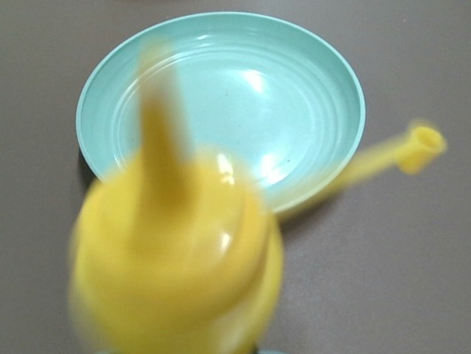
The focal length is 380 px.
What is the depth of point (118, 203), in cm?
15.9
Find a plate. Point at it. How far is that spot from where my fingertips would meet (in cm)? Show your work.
Where the fingertips would meet: pixel (199, 335), depth ~ 16.4 cm
Plate: pixel (271, 96), depth ~ 29.0 cm
Forward = object depth - fingertip depth = 29.0 - 16.4 = 12.6 cm
Right of the fingertips ~ 4.7 cm
Down from the fingertips ~ -13.8 cm
Straight-line distance = sqrt(forward**2 + right**2 + down**2) = sqrt(12.6**2 + 4.7**2 + (-13.8)**2) = 19.3 cm
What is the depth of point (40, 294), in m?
0.221
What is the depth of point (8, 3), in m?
0.382
